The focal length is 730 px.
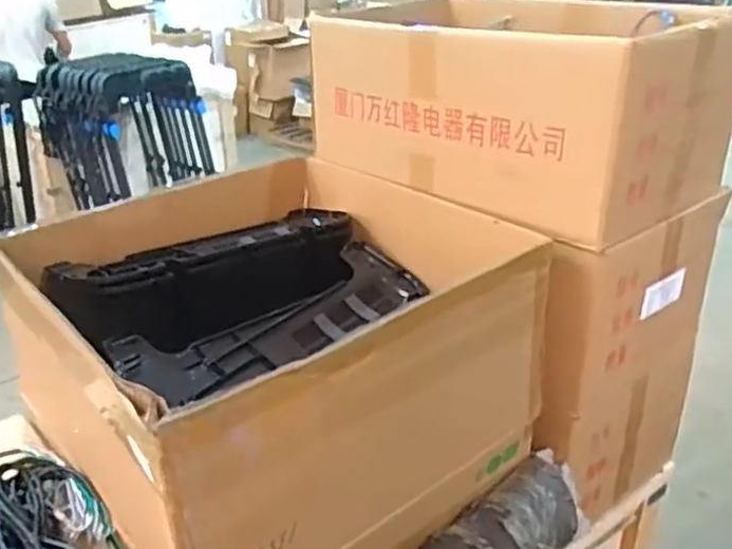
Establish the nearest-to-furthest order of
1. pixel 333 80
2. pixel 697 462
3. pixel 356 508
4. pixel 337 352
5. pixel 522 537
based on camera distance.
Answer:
pixel 337 352 < pixel 356 508 < pixel 522 537 < pixel 333 80 < pixel 697 462

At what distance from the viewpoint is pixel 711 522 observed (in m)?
2.051

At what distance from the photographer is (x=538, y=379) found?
1.028m

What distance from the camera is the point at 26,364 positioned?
3.223 feet

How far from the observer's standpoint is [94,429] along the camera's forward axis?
33.57 inches

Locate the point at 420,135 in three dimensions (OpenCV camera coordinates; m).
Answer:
(0.077, -0.203, 1.079)

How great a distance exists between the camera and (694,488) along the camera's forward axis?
7.590ft

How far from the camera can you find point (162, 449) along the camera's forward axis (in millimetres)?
622

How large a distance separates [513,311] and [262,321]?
0.337m

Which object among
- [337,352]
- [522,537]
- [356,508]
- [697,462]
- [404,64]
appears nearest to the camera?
[337,352]

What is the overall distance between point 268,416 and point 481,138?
0.510 meters

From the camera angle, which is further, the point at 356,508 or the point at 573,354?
the point at 573,354

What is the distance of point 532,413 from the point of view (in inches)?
41.00

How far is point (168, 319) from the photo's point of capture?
99.4cm

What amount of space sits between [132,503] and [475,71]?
69.1cm

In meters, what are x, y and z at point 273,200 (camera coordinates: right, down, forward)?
(-0.166, -0.132, 1.271)

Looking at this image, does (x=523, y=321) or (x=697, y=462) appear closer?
(x=523, y=321)

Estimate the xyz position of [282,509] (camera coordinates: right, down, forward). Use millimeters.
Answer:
(-87, 241, 741)

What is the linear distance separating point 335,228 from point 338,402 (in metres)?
0.507

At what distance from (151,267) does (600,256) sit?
1.915 feet

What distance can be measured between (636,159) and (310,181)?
55.8cm

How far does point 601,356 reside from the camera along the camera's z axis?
103.7 centimetres

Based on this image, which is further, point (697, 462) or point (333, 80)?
point (697, 462)
